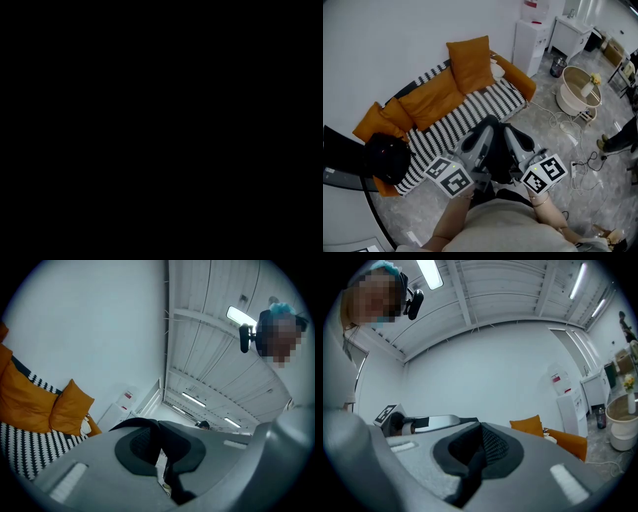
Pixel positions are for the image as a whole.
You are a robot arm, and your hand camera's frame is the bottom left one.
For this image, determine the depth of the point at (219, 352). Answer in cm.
134.2

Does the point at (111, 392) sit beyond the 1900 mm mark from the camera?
Nope.

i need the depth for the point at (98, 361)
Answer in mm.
745

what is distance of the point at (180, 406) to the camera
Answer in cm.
521.9

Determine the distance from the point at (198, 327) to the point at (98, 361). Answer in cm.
192.2

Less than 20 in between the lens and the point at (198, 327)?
Nope.

